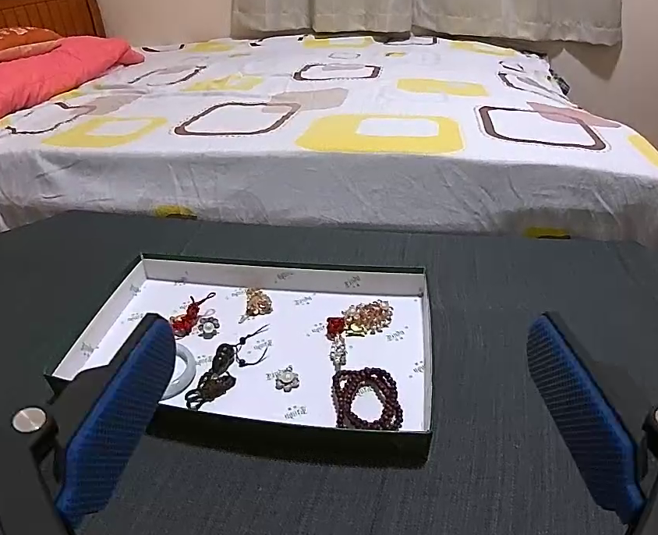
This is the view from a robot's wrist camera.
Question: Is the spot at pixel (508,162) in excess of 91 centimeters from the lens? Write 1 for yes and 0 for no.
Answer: 0

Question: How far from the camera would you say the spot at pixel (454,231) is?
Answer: 66.9 centimeters

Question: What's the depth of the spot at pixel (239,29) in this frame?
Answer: 195.4 centimeters

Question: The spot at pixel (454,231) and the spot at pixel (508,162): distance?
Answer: 12.5 centimeters

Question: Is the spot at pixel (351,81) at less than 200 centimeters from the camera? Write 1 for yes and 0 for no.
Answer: 1

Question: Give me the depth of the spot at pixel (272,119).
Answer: 87.1 centimeters

